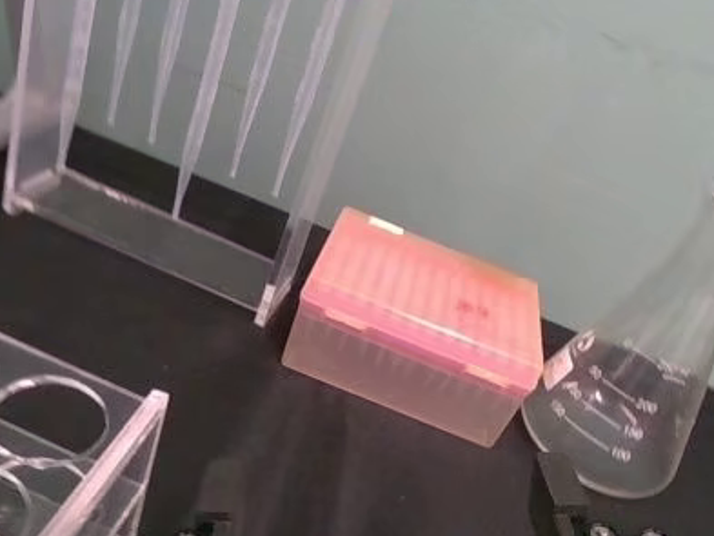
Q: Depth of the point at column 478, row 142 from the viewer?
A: approximately 736 mm
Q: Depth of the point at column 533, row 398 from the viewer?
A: approximately 364 mm
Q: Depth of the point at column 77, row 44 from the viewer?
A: approximately 340 mm
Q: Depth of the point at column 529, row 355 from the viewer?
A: approximately 331 mm
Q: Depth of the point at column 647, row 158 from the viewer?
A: approximately 698 mm
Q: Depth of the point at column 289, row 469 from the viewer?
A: approximately 300 mm
